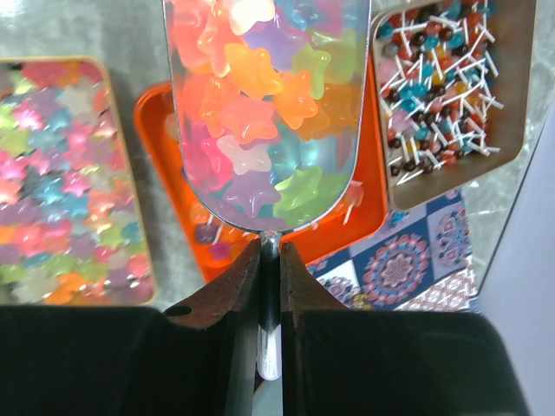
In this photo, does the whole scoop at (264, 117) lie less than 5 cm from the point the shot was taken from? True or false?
False
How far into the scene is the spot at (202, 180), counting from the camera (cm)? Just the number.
11.4
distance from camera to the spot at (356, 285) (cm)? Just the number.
43.5
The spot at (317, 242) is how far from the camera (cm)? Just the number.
34.5
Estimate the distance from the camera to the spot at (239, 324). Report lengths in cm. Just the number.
6.7
